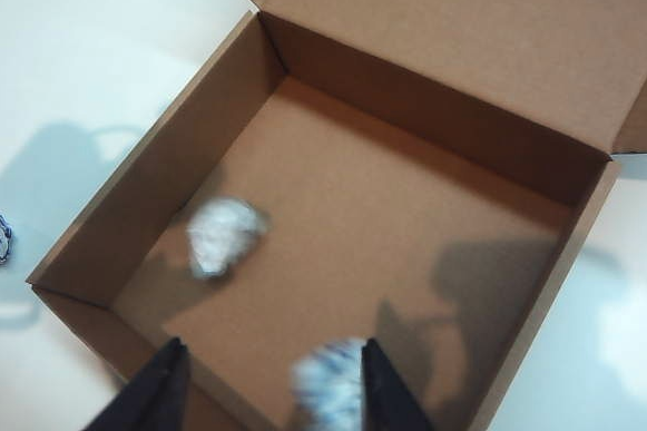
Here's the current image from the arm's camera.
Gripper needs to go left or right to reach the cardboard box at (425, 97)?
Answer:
right
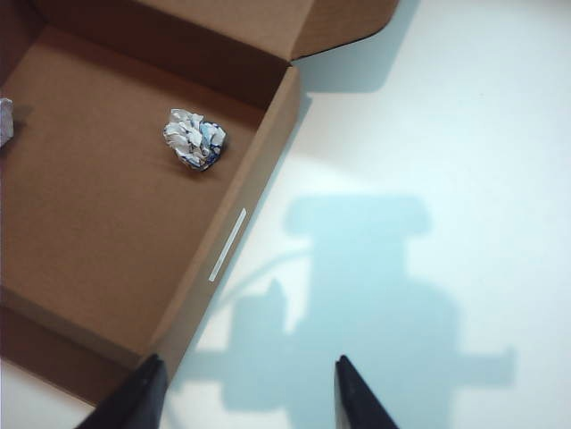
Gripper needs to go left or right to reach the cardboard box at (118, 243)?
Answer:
left
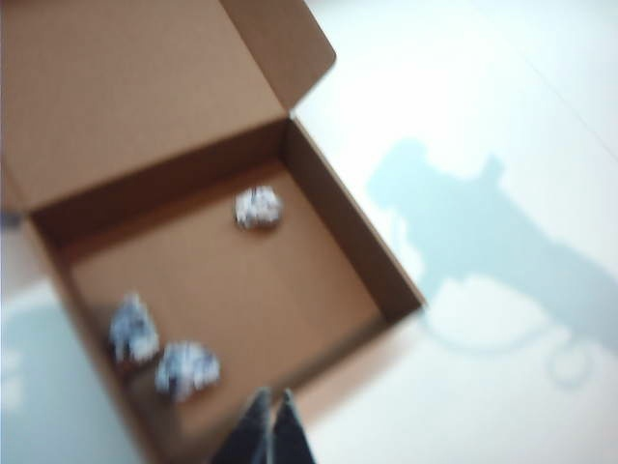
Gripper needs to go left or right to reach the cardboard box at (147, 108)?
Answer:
left
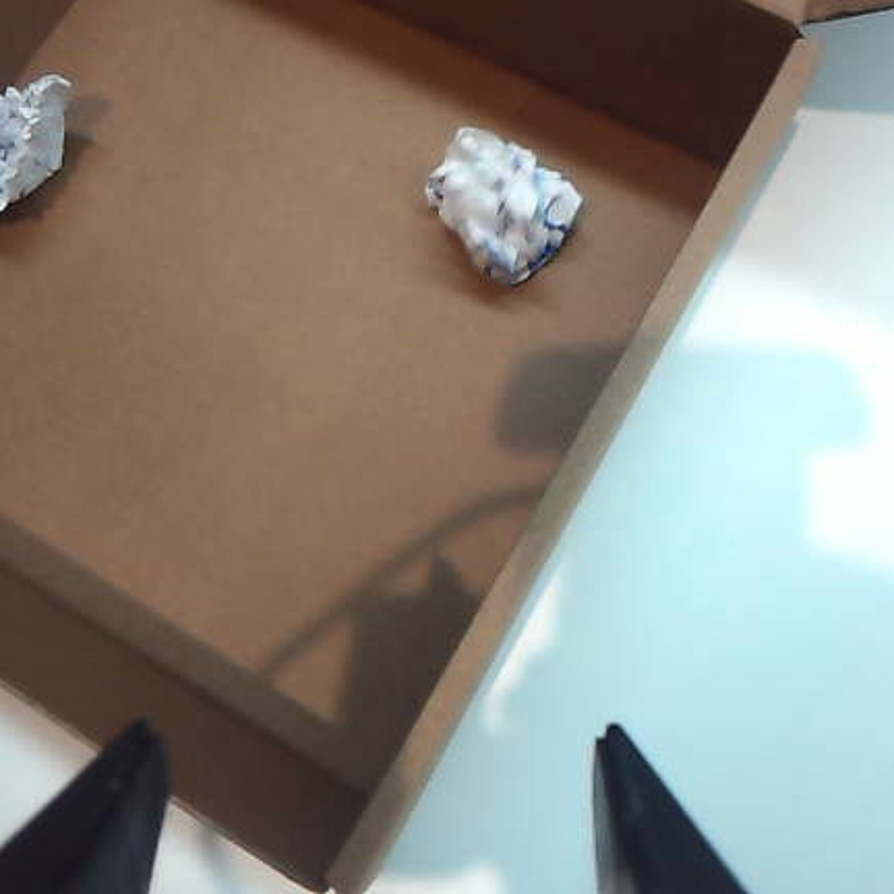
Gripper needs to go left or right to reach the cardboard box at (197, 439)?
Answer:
left
